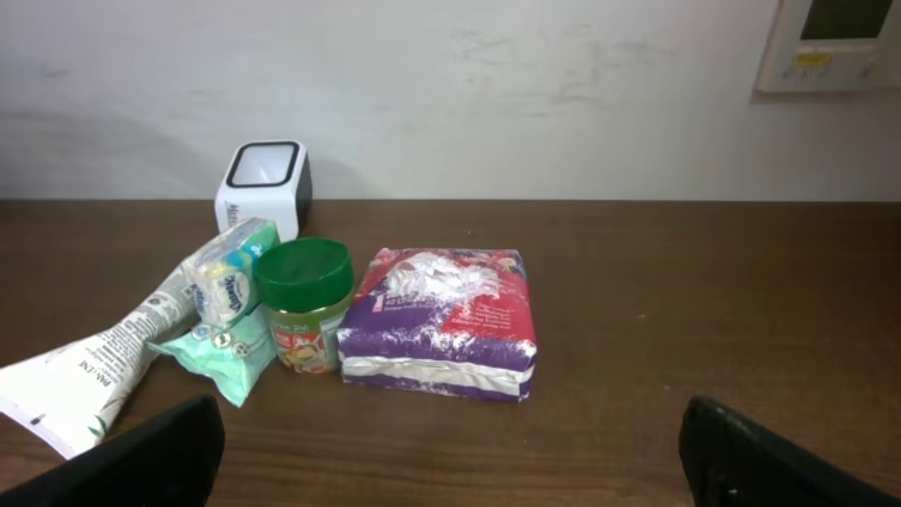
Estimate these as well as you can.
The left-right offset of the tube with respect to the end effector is 23.4 centimetres left.
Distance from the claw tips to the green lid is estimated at 24.1 centimetres.
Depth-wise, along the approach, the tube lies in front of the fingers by 14.4 centimetres.
